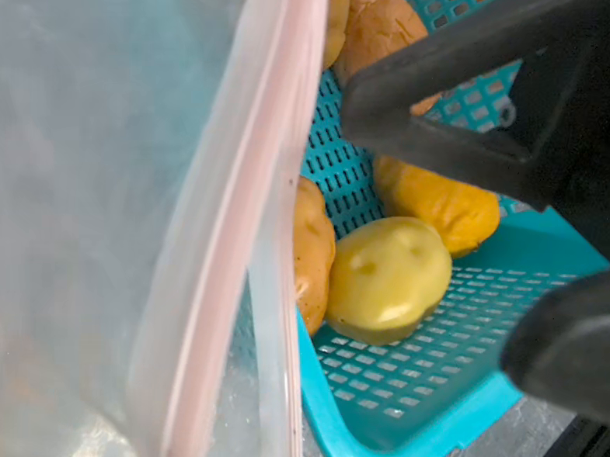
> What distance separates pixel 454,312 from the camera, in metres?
0.33 metres
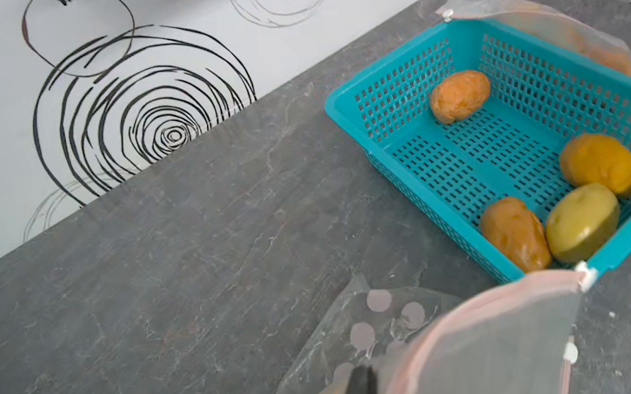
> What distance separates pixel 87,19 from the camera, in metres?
0.57 metres
